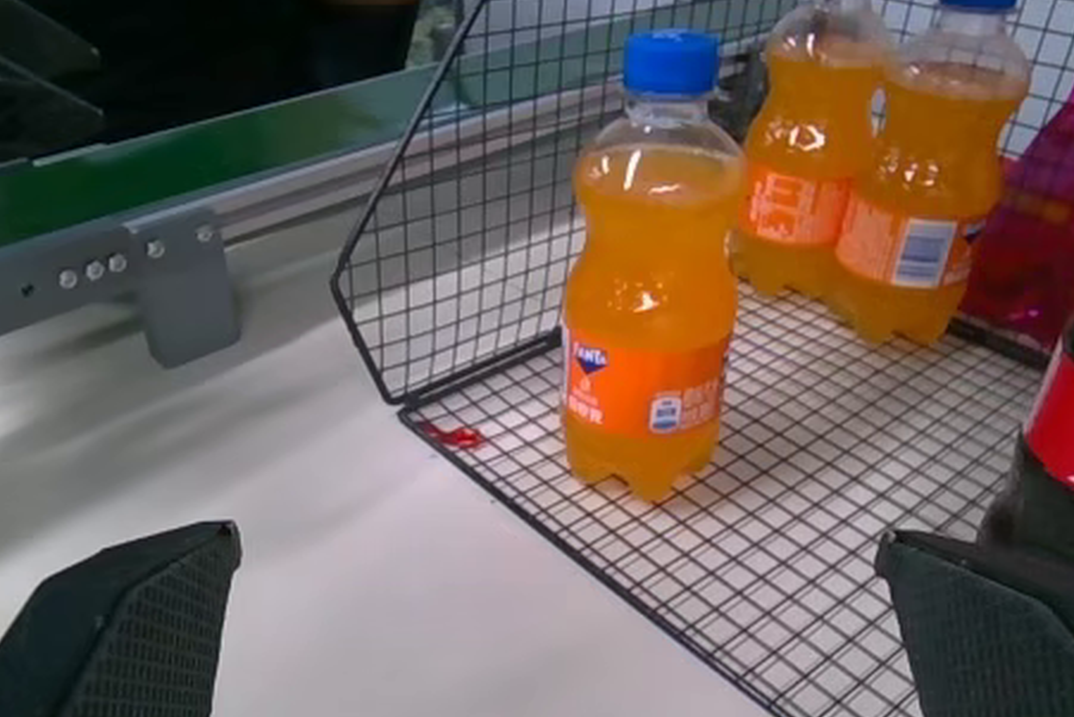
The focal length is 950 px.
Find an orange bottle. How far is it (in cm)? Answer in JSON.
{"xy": [658, 179], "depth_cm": 29.5}
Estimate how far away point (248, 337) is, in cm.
45.9
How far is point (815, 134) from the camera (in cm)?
42.9
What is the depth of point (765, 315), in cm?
47.0
